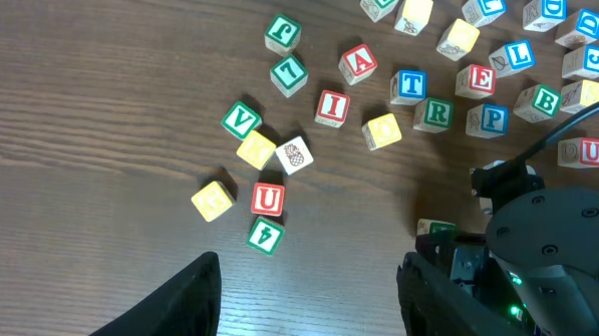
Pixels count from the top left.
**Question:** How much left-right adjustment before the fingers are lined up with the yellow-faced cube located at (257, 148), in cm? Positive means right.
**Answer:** -5.1

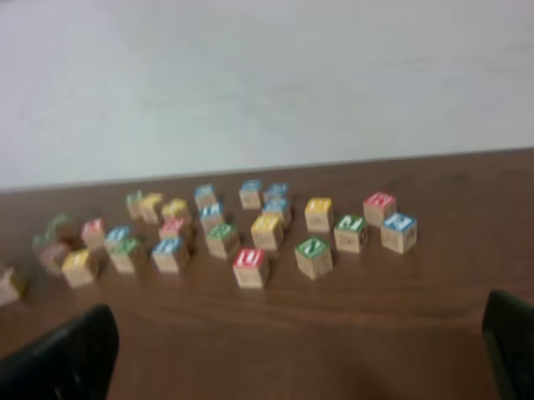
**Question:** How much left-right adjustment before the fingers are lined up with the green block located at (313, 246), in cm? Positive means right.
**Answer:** +2.2

